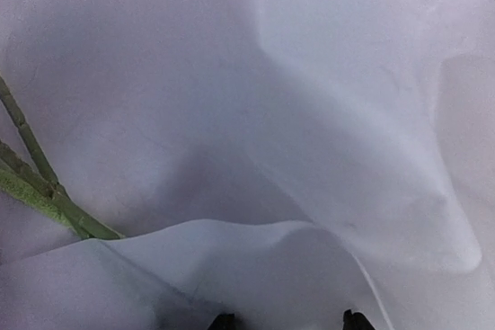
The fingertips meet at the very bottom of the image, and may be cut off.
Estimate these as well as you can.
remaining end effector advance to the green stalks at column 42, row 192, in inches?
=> approximately 0.6 inches
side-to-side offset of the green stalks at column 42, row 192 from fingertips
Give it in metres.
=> left by 0.087 metres
